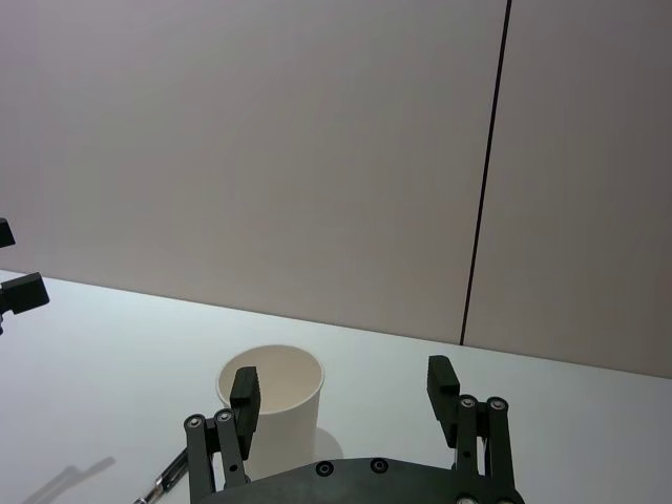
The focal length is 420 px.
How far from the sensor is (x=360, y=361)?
20.68 inches

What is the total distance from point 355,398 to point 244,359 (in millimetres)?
158

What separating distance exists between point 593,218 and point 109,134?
0.66 metres

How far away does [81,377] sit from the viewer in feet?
1.65

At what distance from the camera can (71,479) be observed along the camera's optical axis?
39.0 centimetres

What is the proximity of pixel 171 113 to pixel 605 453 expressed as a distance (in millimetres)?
646

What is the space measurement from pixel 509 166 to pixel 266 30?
0.32m

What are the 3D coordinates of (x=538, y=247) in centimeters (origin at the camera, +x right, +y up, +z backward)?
(24.6, 0.6, -48.9)

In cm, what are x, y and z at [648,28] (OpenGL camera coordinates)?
(28.4, 20.1, -36.9)

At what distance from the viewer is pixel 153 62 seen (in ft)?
1.77

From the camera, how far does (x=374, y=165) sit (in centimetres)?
50.9

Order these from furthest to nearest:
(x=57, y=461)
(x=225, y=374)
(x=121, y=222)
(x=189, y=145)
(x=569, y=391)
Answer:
(x=121, y=222), (x=189, y=145), (x=569, y=391), (x=57, y=461), (x=225, y=374)

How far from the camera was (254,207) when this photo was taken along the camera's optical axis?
1.942 ft

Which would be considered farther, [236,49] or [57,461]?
[236,49]

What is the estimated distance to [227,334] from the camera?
0.58m

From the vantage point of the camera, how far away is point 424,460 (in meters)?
0.40

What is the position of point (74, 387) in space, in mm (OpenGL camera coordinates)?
(-306, -161, -487)

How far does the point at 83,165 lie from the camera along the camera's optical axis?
0.66 metres

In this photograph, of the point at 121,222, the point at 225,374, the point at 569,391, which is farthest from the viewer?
the point at 121,222

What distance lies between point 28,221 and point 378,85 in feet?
2.28

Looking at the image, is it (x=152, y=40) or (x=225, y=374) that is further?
(x=152, y=40)

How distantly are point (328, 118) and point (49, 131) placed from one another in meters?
0.46

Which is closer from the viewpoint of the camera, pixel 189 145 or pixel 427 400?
pixel 427 400
